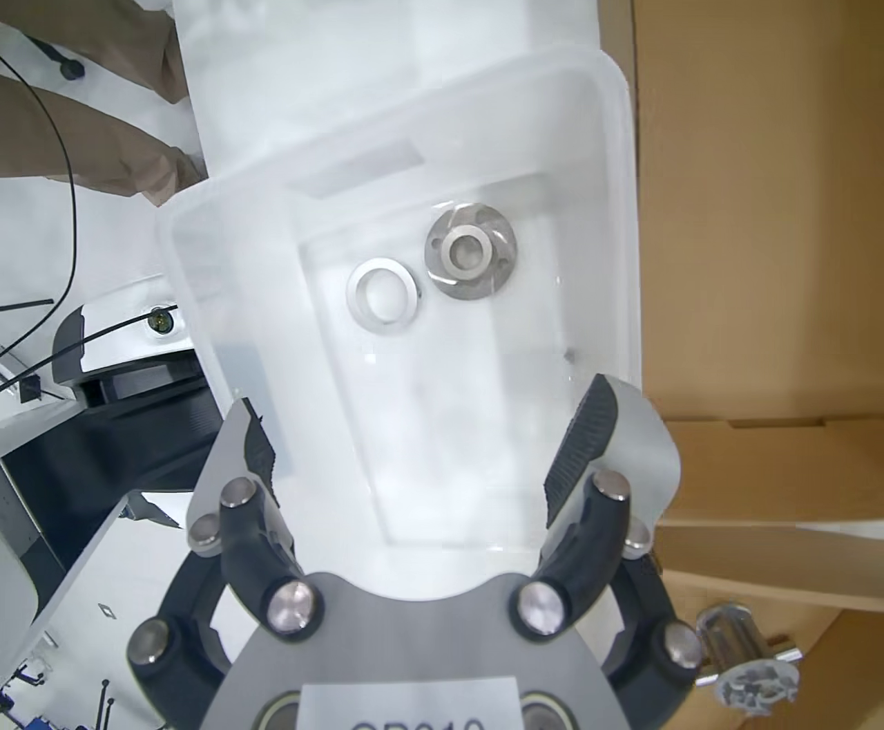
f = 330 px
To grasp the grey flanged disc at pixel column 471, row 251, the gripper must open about 6 centimetres.
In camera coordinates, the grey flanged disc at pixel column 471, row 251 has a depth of 21 centimetres.
